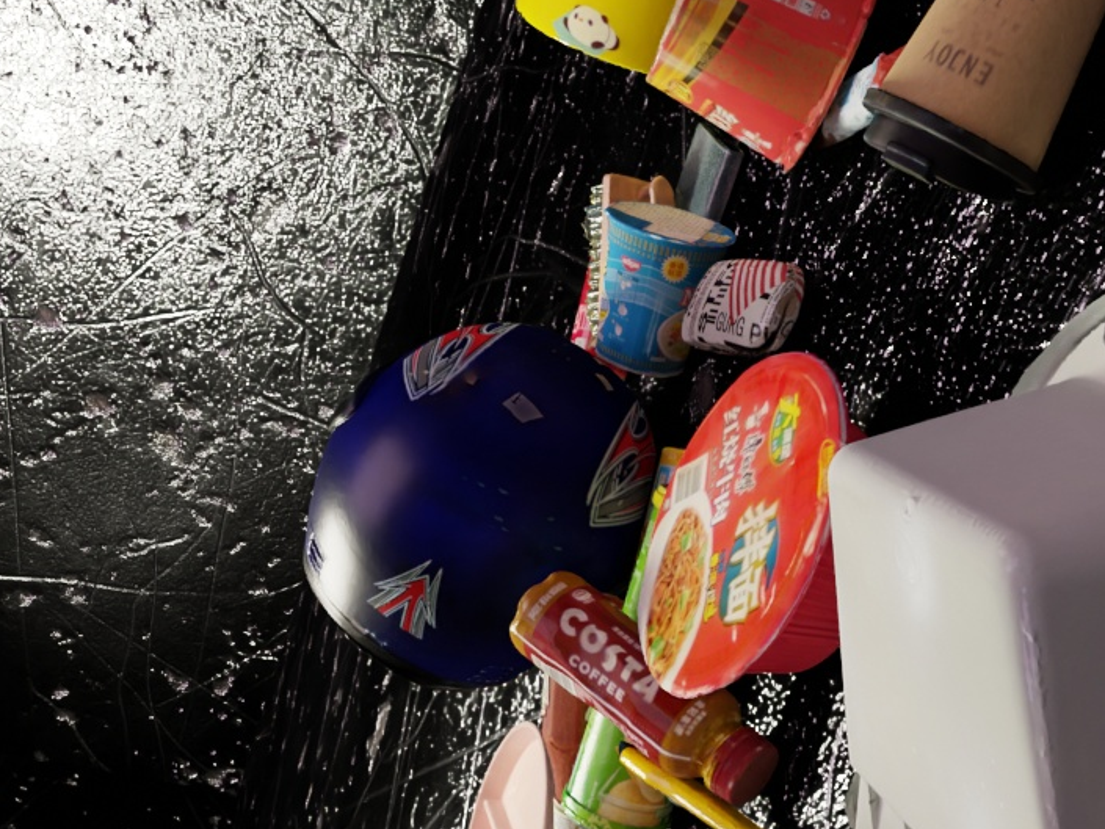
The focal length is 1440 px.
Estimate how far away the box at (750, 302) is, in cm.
95.9
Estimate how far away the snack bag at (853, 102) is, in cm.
86.0
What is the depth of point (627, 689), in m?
0.793
